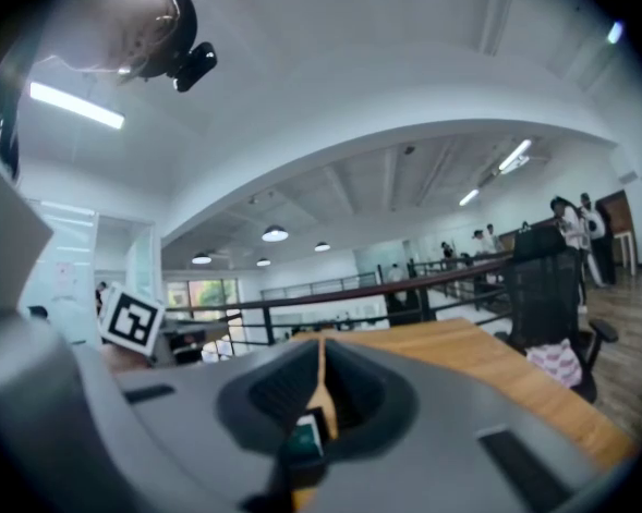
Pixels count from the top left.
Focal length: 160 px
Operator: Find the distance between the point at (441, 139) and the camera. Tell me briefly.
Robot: The point at (441, 139) sits 2.59 m from the camera.
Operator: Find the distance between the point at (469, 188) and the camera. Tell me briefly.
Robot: The point at (469, 188) sits 4.21 m from the camera.
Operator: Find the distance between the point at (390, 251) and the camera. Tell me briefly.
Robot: The point at (390, 251) sits 5.84 m from the camera.
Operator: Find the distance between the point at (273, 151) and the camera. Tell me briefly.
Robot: The point at (273, 151) sits 1.41 m from the camera.
